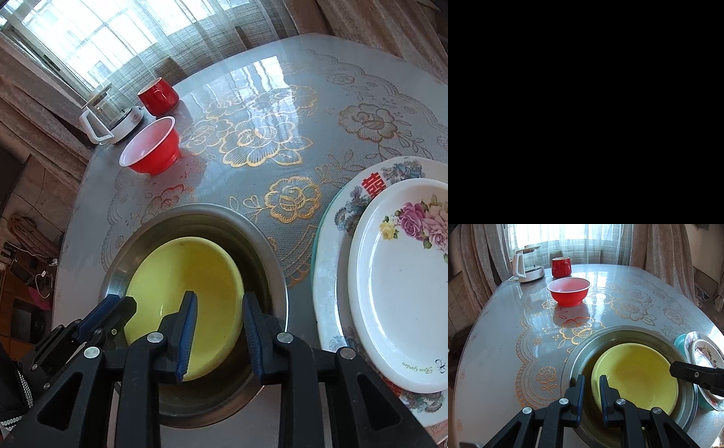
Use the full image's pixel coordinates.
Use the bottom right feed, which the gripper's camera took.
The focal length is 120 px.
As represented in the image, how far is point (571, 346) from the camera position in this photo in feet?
0.700

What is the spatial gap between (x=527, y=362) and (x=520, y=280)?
0.441m

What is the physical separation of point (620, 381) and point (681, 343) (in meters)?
0.189

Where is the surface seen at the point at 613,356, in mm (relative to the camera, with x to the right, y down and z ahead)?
(36, 27, 152)

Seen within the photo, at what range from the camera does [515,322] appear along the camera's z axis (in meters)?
0.263

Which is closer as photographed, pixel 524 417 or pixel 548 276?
pixel 524 417

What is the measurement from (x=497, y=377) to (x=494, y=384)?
0.044 feet

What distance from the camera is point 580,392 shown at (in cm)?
8.3

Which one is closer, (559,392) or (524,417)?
(524,417)

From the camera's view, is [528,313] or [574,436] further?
[528,313]

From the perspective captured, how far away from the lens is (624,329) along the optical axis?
166 millimetres

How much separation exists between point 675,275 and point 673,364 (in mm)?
1276

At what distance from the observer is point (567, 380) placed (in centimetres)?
11.3

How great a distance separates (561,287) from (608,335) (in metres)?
0.236

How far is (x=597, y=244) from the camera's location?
0.818 meters

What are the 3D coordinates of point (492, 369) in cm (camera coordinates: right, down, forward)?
(-18.0, 5.9, 16.9)

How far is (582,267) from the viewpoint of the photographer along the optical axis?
612 millimetres

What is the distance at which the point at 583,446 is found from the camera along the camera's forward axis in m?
0.100

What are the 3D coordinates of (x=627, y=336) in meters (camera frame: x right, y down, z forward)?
(0.060, 0.001, 0.165)

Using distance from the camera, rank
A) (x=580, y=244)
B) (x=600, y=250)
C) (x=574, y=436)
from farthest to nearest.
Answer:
(x=600, y=250) > (x=580, y=244) > (x=574, y=436)

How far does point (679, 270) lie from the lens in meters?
0.814

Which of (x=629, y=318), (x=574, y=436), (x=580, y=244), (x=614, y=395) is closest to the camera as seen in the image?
(x=614, y=395)

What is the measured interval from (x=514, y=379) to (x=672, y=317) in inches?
17.15
